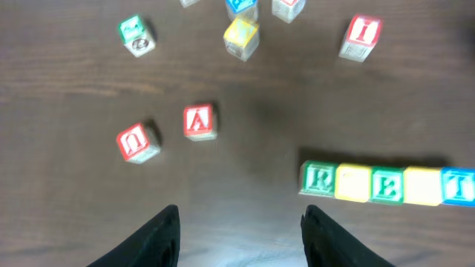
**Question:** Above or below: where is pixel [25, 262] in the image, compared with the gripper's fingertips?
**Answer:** below

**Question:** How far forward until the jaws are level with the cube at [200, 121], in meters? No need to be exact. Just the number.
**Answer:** 0.16

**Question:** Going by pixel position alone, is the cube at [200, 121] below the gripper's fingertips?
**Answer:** no

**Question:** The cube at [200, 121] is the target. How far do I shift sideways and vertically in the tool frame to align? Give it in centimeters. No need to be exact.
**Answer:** left by 4 and down by 3

